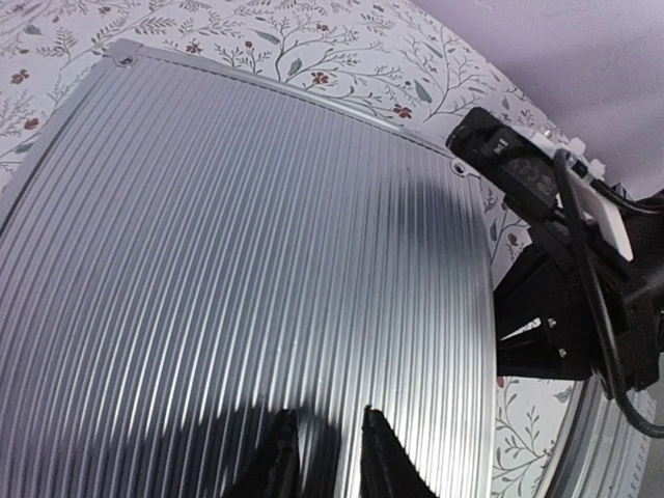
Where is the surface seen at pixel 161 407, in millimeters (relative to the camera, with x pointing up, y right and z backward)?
(-46, -47, -85)

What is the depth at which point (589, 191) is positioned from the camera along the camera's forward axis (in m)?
0.113

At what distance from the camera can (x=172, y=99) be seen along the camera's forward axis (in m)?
0.129

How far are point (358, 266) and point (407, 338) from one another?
31 millimetres

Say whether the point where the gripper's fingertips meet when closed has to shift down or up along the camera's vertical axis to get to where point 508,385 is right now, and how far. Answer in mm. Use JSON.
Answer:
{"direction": "down", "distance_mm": 42}

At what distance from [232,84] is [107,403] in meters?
0.134

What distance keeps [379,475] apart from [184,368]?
0.061 metres

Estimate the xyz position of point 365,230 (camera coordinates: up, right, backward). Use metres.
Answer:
(0.005, 0.014, -0.134)

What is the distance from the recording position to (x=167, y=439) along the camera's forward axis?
3.20 inches

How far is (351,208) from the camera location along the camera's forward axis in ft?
0.446

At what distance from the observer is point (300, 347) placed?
0.349ft

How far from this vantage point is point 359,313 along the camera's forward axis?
118 mm

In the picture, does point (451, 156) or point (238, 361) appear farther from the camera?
point (451, 156)

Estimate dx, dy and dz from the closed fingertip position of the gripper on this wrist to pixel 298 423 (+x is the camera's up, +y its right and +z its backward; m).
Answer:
(-0.001, -0.009, -0.002)

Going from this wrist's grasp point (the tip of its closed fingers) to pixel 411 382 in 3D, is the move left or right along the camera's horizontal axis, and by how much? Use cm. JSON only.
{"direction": "right", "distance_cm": 2.8}

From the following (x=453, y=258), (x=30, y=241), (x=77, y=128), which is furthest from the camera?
(x=453, y=258)

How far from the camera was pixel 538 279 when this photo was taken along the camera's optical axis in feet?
0.471

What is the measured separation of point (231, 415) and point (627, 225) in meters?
0.180

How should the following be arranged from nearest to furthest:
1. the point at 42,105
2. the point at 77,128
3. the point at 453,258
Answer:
the point at 77,128 < the point at 453,258 < the point at 42,105

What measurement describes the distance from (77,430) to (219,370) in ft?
0.156

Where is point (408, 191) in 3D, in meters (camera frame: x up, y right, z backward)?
(0.023, 0.035, -0.152)

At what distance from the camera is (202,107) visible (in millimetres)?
132

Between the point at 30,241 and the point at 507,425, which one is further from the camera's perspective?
the point at 507,425

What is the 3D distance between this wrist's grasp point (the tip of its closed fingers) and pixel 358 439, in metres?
0.014

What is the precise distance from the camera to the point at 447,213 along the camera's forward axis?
0.510 feet

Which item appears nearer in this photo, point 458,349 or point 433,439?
point 433,439

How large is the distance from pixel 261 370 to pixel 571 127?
1.889ft
